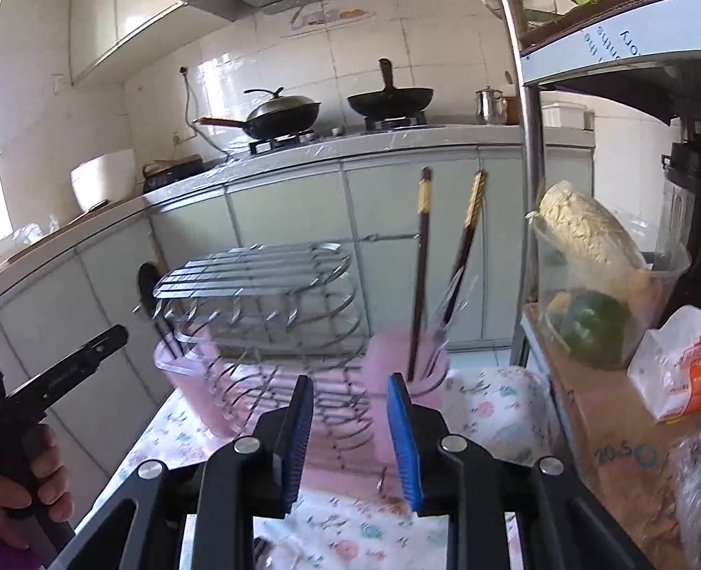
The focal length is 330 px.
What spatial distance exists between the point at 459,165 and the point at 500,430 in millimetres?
732

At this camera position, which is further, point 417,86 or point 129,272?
point 417,86

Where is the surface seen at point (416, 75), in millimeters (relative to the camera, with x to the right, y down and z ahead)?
(281, -907, 1172)

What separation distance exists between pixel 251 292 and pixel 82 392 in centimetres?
95.5

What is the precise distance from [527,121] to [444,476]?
1.530 ft

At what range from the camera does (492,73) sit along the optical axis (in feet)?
3.589

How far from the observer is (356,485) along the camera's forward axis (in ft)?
0.859

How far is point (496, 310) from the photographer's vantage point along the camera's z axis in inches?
39.88

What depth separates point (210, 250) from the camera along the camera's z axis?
42.45 inches

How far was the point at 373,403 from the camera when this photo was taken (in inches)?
8.35

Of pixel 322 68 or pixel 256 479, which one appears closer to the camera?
pixel 256 479

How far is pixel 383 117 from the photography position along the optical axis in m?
1.028

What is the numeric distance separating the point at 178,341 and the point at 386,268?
2.573 ft

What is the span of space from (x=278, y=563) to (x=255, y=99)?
5.340ft

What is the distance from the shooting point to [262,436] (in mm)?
84

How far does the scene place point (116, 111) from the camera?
1.308 m

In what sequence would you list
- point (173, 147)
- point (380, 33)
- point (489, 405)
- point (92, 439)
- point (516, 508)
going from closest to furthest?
point (516, 508)
point (489, 405)
point (92, 439)
point (380, 33)
point (173, 147)

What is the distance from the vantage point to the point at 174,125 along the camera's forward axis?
1.405 meters

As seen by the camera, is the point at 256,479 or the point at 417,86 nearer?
the point at 256,479

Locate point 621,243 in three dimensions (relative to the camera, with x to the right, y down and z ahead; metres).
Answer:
(0.354, -0.060, 0.315)

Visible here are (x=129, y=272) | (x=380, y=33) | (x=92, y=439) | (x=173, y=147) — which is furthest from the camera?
(x=173, y=147)

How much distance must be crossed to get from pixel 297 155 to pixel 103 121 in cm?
135.6

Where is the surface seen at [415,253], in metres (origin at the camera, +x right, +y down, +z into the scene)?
(0.195, -0.097, 0.970)
